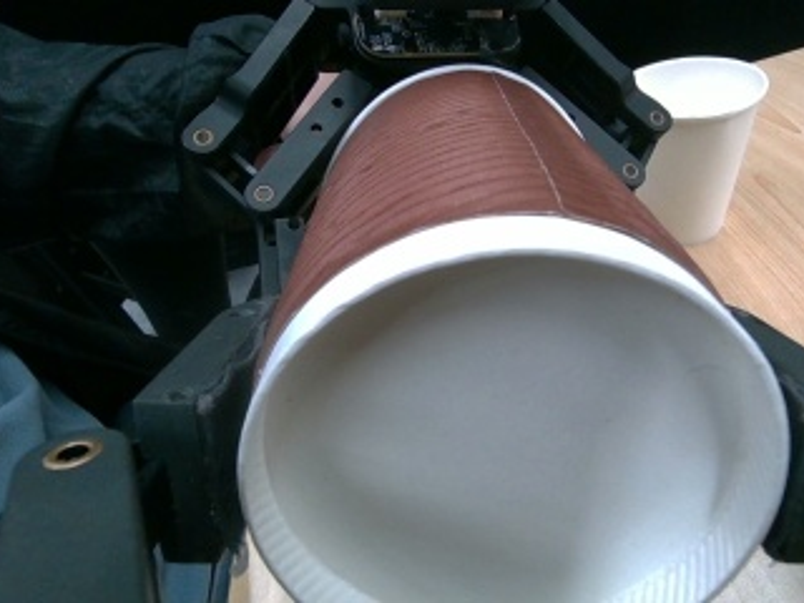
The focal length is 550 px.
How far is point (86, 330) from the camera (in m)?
0.290
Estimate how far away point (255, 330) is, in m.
0.083
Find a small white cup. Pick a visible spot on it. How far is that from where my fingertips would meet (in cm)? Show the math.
Where the fingertips would meet: pixel (476, 333), depth ≈ 11.2 cm
Small white cup: pixel (709, 139), depth ≈ 28.2 cm
Ahead = object depth - fingertip depth = 28.2 - 11.2 = 17.0 cm
Right of the fingertips ≈ 13.5 cm
Down from the fingertips ≈ -9.1 cm
Straight-line distance = √(ahead² + right² + down²) = √(17.0² + 13.5² + (-9.1)²) = 23.5 cm
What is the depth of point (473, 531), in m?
0.075
